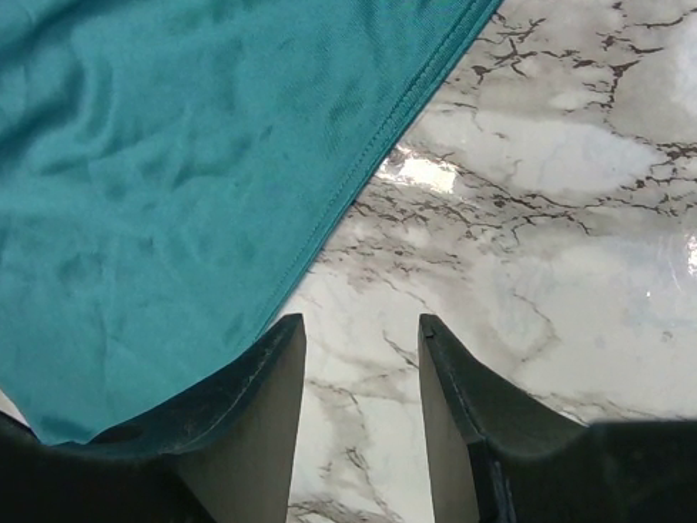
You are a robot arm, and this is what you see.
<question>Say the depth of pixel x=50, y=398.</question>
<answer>about 383 mm</answer>
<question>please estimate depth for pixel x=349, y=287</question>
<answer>about 234 mm</answer>
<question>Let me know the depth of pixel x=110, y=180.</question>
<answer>about 274 mm</answer>
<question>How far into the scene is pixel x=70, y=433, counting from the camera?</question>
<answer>about 388 mm</answer>
